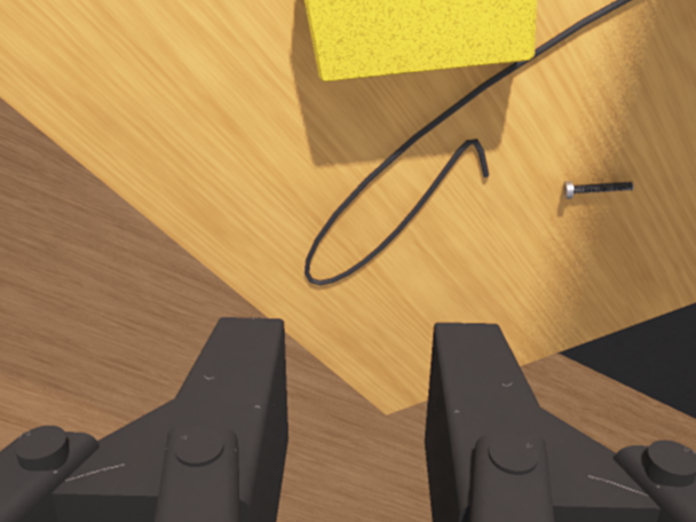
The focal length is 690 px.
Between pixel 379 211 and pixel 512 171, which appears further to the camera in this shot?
pixel 379 211

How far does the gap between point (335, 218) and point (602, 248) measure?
0.18m

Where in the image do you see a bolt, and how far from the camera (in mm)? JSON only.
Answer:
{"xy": [594, 188], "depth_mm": 428}

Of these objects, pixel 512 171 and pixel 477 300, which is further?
pixel 477 300

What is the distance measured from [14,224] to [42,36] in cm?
115.4

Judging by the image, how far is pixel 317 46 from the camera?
1.097 ft

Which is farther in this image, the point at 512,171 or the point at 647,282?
the point at 647,282

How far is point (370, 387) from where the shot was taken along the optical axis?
1.972 ft

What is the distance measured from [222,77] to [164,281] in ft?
3.87

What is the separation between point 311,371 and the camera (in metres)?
1.73

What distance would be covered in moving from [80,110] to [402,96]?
19.0 cm

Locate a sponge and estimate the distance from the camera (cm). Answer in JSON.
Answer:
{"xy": [418, 0], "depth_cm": 31.6}

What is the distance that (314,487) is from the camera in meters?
2.16

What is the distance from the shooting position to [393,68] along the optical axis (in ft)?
1.12

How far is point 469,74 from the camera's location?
1.259ft

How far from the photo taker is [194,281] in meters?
1.51

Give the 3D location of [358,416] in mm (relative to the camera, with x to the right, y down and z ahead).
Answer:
(29, 415, 1868)

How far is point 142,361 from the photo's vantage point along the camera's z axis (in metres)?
1.73

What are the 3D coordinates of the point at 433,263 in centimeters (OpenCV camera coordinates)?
(6.0, 0.2, 49.1)
